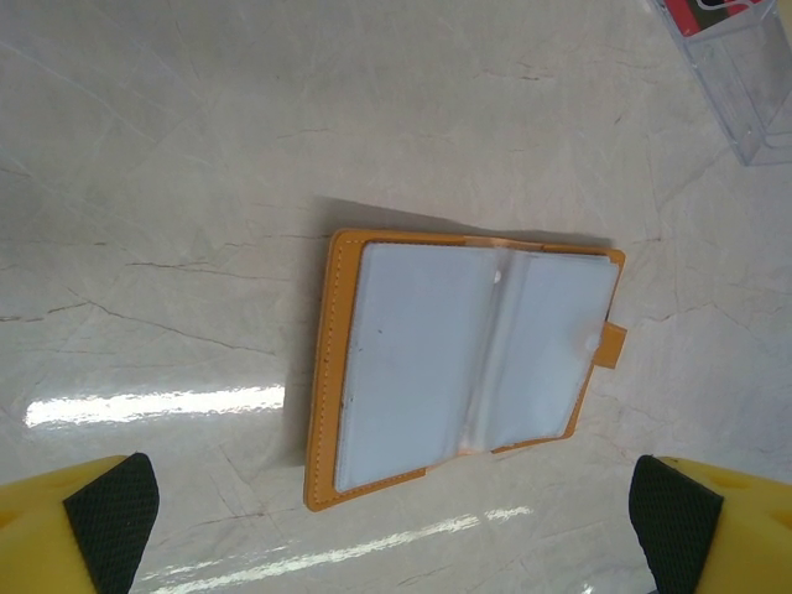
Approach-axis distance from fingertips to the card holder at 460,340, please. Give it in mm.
101
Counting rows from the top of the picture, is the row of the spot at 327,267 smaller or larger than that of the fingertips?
smaller
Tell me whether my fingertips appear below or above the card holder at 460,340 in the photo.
below
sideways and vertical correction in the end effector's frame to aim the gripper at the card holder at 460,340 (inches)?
1.1 to the right, 1.2 down
